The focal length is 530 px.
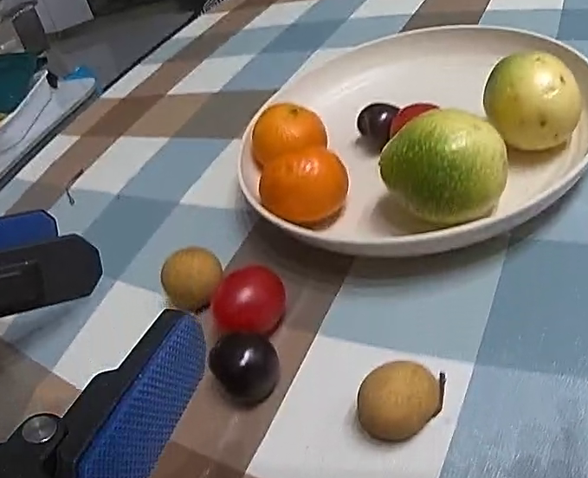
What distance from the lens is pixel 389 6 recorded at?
21.87 inches

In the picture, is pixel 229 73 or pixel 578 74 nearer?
pixel 578 74

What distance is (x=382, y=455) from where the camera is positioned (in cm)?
20.7

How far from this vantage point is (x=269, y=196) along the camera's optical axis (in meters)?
0.29

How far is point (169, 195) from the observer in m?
0.41

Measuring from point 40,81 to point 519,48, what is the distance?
105.4cm

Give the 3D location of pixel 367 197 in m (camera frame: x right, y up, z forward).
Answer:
(0.044, 0.024, 0.315)

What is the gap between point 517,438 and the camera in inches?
7.48

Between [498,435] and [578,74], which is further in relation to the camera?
[578,74]

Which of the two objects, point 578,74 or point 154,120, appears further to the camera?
point 154,120

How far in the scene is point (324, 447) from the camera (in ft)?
0.72

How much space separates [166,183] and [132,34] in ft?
10.74

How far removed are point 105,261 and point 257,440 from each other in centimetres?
20.1

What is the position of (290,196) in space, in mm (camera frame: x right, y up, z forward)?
(-2, 23, 287)

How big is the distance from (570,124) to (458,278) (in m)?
0.11

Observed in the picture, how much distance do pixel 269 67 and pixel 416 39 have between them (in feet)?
0.59

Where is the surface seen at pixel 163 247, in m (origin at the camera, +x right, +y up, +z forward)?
(-0.092, -0.007, 0.365)

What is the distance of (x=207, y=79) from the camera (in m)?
0.56

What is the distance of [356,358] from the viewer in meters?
0.24

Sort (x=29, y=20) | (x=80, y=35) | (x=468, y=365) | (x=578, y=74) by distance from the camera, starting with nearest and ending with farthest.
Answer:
1. (x=468, y=365)
2. (x=578, y=74)
3. (x=29, y=20)
4. (x=80, y=35)

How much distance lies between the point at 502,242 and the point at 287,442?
0.15 metres

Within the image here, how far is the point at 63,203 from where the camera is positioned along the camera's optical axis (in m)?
0.46

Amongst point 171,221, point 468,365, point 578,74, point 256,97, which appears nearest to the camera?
point 468,365
